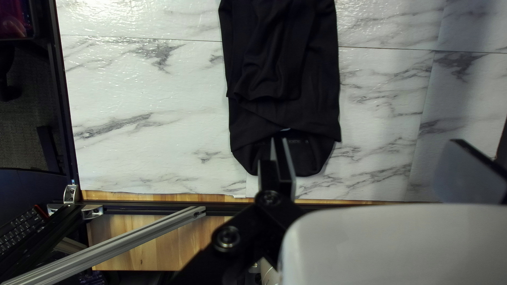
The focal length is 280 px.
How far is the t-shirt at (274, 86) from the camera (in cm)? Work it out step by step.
Real size ≈ 18.7 cm
Opposite edges: (227, 89), (339, 84)
Size in pixels = √((339 − 227)² + (89 − 84)²) = 112 px
Distance = focal length × real size ÷ size in pixels = 280 × 18.7 ÷ 112 = 46.8 cm
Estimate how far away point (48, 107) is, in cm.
126.7
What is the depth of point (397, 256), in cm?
6.6
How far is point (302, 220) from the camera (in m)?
0.078
